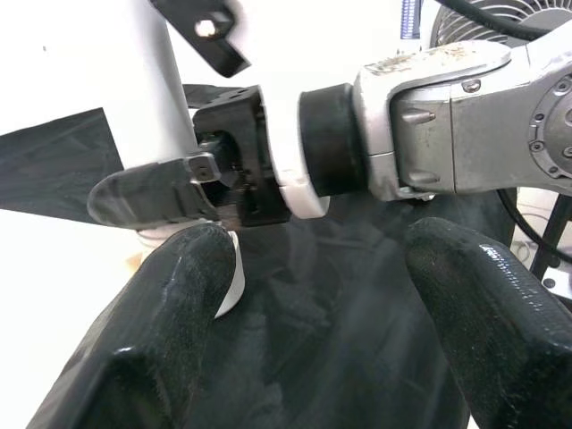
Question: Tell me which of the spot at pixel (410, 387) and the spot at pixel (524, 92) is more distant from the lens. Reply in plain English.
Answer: That's the spot at pixel (410, 387).

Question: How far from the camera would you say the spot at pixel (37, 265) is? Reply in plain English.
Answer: Somewhere near 237mm.

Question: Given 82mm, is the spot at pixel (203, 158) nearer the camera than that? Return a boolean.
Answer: False

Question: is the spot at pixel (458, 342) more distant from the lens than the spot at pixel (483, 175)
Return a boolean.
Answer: False

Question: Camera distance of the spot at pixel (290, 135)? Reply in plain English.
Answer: That's 126mm.

